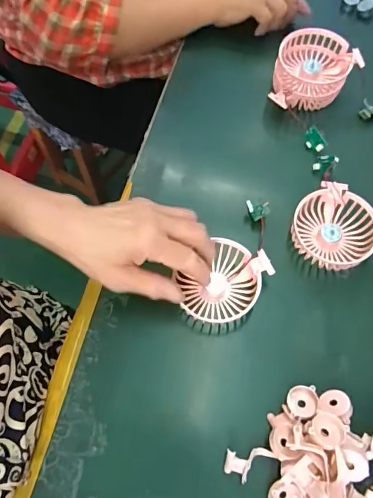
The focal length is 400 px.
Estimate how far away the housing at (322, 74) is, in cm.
51.5
